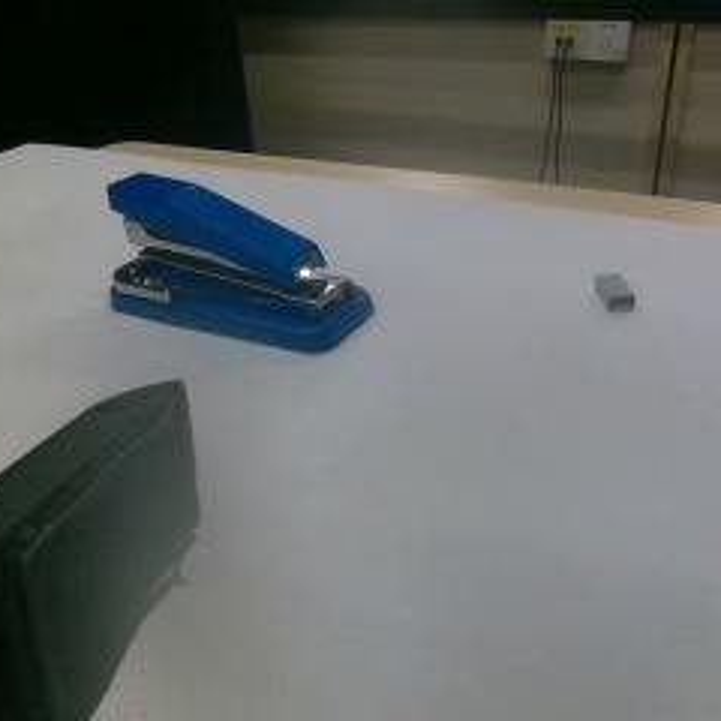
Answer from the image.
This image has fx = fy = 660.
depth of the blue stapler
Measure in cm. Round it. Number only.
Answer:
31
How wide is the blue stapler, for grasping purposes (cm)? Round it. Number only.
Answer:
6
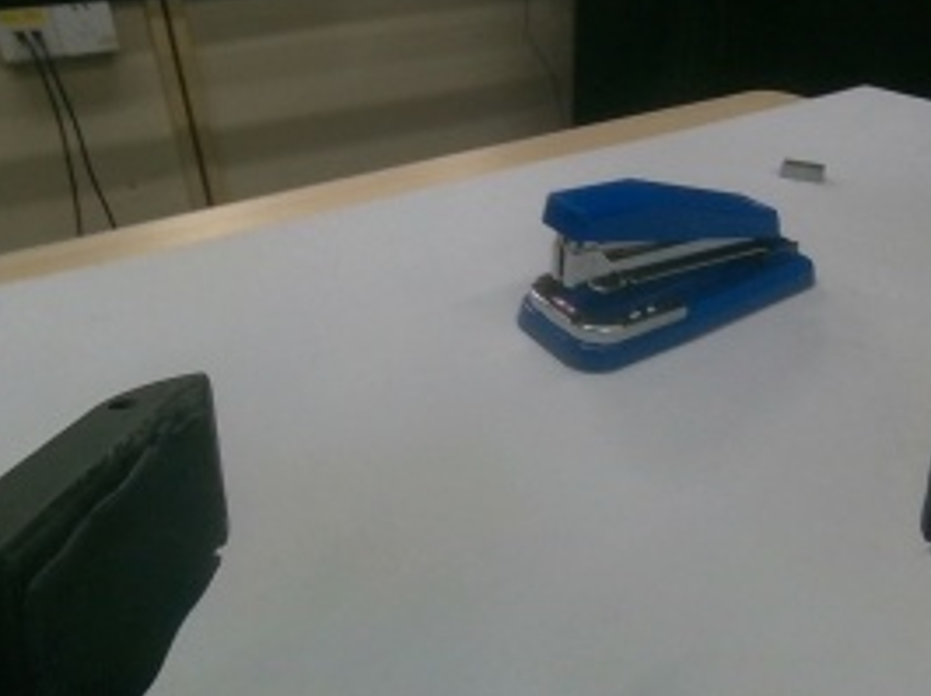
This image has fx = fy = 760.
depth of the blue stapler
Measure in cm. Round it. Number only.
Answer:
31
